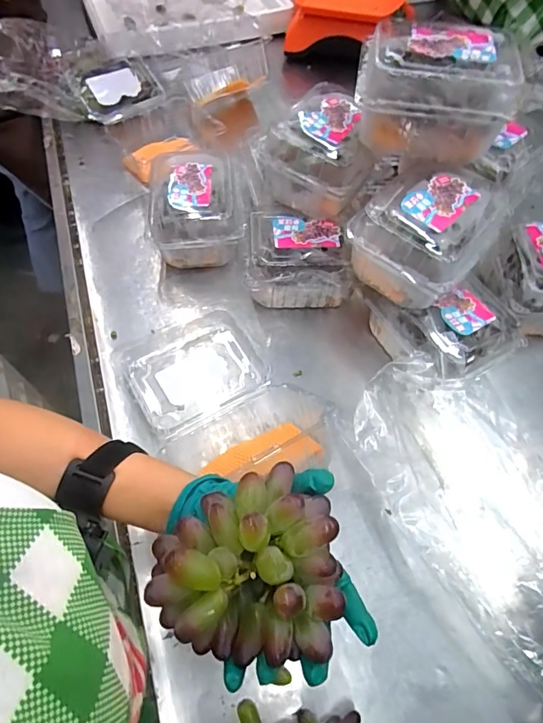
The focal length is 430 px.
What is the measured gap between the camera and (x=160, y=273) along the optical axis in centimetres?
70.7

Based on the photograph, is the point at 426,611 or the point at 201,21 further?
the point at 201,21

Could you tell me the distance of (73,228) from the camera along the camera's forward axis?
738mm

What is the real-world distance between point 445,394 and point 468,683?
0.965ft

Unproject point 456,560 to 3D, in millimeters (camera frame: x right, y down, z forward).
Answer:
(210, 226, 488)

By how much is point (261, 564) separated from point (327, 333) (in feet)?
1.481

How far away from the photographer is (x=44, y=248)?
4.820 ft

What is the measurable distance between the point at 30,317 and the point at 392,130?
1551 mm

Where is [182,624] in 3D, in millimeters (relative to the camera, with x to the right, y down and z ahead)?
(-47, 138, 226)

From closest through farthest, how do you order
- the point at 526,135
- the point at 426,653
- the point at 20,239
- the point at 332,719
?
the point at 332,719, the point at 426,653, the point at 526,135, the point at 20,239

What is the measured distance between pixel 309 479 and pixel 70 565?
0.144m

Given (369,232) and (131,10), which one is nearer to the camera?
(369,232)

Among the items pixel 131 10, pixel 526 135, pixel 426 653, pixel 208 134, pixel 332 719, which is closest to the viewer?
pixel 332 719

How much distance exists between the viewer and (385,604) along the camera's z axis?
0.465 metres

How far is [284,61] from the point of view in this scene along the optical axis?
107.2 centimetres

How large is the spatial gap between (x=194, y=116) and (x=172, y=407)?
25.76 inches

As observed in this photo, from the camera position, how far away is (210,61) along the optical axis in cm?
91.8

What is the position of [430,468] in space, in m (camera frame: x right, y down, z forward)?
(0.166, 0.112, 0.448)

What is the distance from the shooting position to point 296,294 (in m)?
0.628

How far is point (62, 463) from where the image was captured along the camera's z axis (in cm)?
31.0

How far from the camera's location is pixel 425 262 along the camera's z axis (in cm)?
48.3

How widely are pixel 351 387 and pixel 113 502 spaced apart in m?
0.367

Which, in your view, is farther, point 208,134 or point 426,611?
point 208,134
